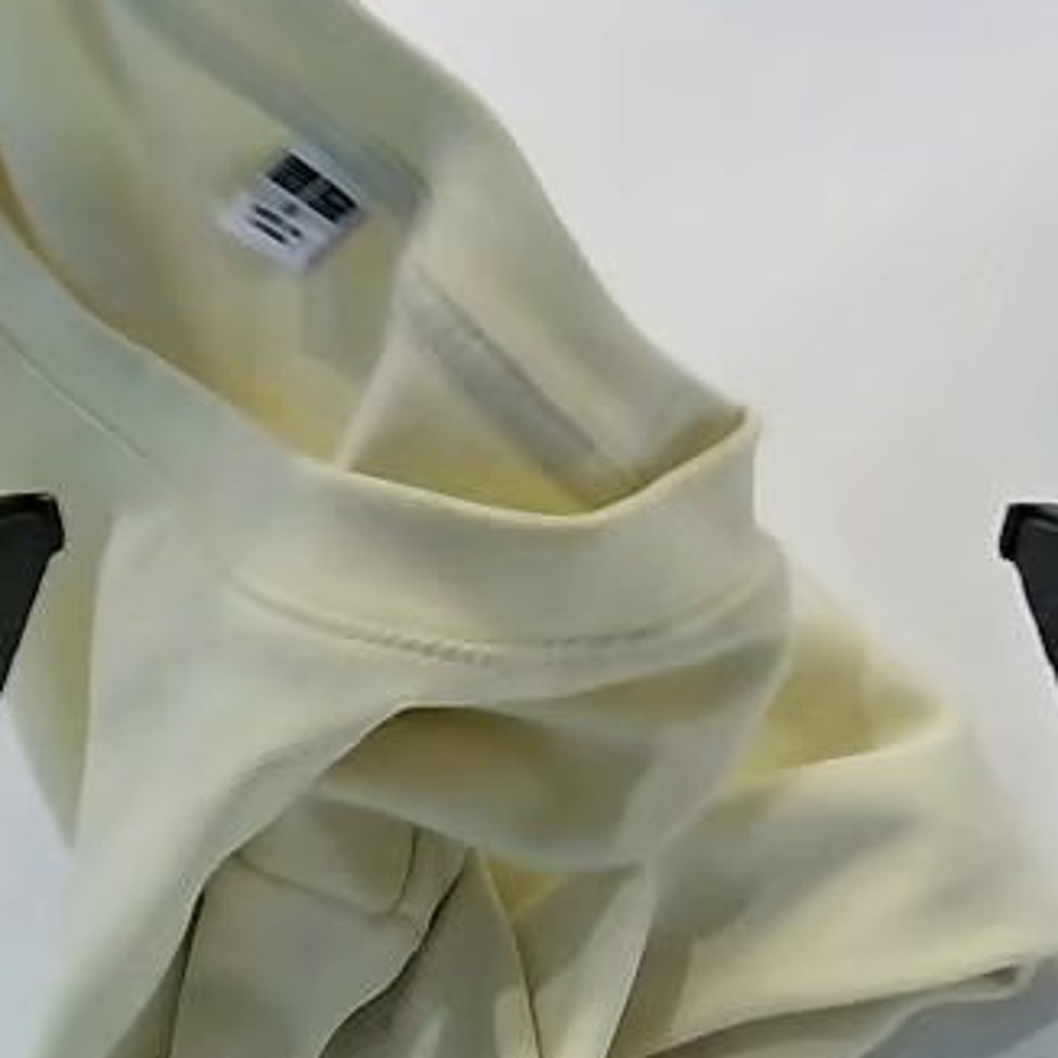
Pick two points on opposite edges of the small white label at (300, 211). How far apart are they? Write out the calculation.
Actual span: about 1.2 cm
Edge pixels: (263, 177), (337, 245)
Apparent span = sqrt((337 - 263)^2 + (245 - 177)^2) = 100 px
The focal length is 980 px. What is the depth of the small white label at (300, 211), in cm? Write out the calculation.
Depth = focal length * actual span / apparent span = 980 * 1.2 / 100 = 11.8 cm
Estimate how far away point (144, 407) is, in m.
0.110
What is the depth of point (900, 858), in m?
0.132
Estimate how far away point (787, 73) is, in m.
0.237
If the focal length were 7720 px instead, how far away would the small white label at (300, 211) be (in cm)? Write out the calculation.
Depth = focal length * actual span / apparent span = 7720 * 1.2 / 100 = 92.6 cm
